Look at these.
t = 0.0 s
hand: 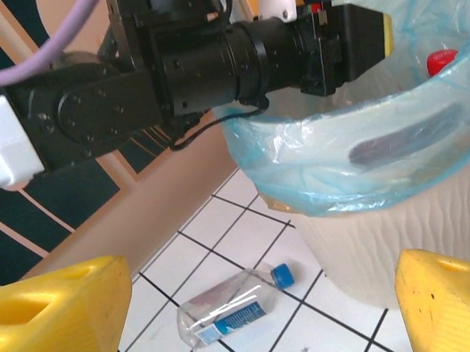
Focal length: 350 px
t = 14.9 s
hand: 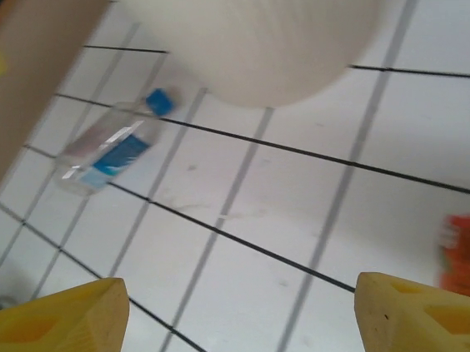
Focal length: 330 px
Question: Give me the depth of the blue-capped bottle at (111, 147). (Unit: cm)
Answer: 37.4 cm

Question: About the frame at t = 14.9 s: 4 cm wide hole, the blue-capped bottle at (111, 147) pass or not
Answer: no

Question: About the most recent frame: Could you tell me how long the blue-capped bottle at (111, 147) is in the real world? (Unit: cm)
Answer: 18.8 cm

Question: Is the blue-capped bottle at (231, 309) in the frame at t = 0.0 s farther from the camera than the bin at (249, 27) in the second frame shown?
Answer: yes

